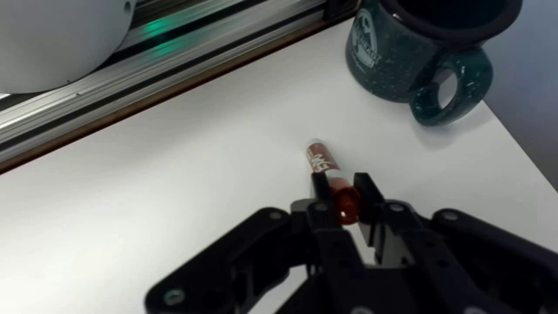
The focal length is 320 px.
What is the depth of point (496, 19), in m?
0.21
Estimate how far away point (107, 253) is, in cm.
23.4
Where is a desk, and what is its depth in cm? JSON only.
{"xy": [243, 126], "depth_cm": 27.1}
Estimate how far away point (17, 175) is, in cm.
24.6
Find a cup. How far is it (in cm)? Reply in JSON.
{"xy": [399, 65], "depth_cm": 23.5}
